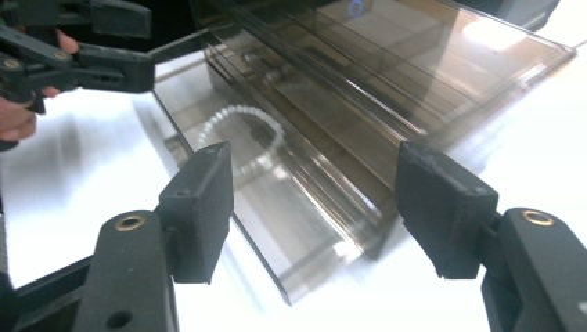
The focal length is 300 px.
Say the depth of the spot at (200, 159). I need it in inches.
3.7 in
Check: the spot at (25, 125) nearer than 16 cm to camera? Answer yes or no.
No
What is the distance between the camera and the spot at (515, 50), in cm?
17.9 cm
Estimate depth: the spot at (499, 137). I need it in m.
0.193 m
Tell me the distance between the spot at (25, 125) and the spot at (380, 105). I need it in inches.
10.1 in
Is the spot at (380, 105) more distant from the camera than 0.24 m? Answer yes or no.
No
